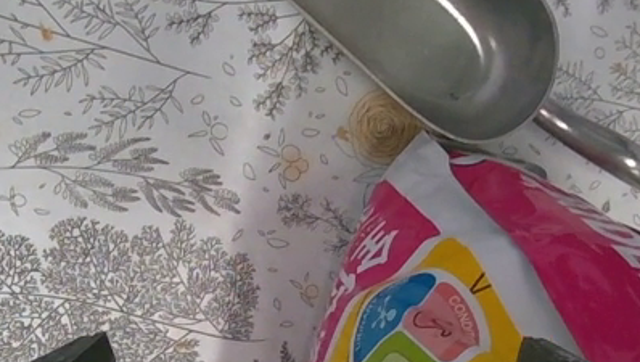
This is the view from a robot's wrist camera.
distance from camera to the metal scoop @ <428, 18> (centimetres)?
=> 36.2cm
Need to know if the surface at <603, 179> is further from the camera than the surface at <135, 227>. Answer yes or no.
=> yes
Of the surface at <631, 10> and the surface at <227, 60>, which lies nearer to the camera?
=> the surface at <227, 60>
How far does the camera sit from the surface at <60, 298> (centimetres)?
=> 32.5cm
